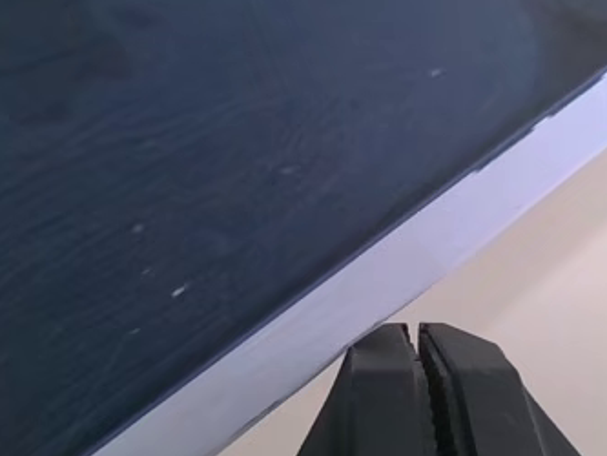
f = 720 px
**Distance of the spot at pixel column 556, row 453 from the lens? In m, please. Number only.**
0.07

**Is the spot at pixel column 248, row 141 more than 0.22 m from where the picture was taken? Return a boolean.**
false

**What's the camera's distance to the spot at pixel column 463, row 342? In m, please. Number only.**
0.09

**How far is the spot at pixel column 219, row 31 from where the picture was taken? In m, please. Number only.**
0.09

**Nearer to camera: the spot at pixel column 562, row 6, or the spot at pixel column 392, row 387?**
spot at pixel column 392, row 387

